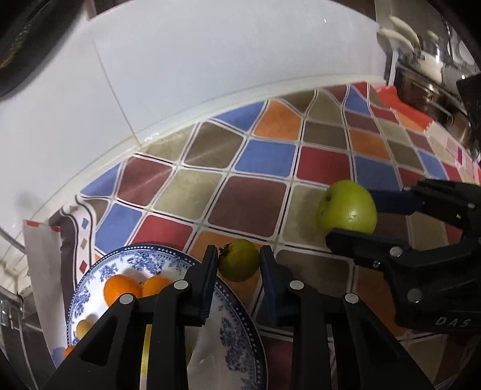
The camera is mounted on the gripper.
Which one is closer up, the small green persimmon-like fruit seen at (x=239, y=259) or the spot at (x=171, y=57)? the small green persimmon-like fruit seen at (x=239, y=259)
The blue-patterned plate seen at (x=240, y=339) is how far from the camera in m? 0.107 meters
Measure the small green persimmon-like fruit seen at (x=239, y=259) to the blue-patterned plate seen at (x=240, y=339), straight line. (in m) 0.062 meters
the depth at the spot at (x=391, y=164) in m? 0.197 meters
